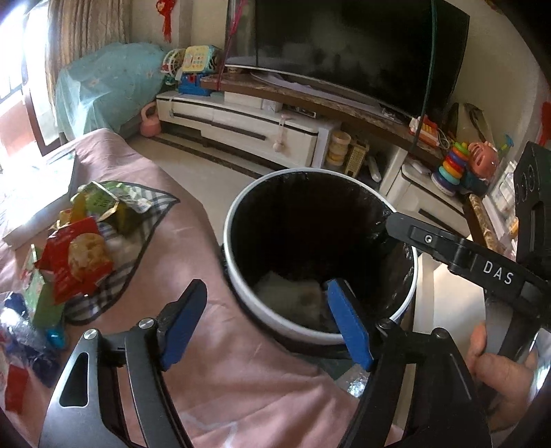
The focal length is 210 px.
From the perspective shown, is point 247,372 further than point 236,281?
No

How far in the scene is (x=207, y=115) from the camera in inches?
41.87

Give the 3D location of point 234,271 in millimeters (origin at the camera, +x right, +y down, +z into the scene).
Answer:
(-24, 34, 162)

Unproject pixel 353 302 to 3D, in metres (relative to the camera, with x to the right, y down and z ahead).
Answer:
(0.042, 0.035, 0.090)

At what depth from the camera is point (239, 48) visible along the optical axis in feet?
2.97

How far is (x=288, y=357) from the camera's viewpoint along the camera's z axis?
5.52 inches

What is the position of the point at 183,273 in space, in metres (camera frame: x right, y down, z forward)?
(-0.071, 0.040, 0.173)

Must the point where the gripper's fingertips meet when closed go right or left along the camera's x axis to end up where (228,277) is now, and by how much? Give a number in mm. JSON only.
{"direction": "left", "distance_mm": 32}

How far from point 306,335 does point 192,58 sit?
1.49m

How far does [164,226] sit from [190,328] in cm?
14.2

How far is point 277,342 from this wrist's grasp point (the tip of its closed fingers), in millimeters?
61

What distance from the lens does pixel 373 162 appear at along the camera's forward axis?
3.288 ft

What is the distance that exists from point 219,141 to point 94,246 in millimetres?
1163

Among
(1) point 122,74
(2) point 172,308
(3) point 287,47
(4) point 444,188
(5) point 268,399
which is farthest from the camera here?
(1) point 122,74

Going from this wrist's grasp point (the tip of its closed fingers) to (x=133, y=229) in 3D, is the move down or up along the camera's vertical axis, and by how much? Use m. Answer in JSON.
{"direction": "up", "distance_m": 0.032}

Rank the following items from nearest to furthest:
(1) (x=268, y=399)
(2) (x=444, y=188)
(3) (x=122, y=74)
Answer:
(1) (x=268, y=399) → (2) (x=444, y=188) → (3) (x=122, y=74)

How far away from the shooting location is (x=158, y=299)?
158 mm

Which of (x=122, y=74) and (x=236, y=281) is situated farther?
(x=122, y=74)

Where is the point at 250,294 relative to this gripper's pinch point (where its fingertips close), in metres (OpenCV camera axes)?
(-0.010, 0.014, 0.019)

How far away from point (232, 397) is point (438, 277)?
0.84 metres

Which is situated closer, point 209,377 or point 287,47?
point 209,377

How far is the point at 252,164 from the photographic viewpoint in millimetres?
1151

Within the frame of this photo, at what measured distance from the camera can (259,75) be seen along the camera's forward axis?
963 mm

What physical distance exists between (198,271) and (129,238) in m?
0.09

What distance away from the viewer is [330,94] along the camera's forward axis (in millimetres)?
791

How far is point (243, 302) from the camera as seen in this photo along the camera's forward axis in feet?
0.52

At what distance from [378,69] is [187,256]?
1.06 meters
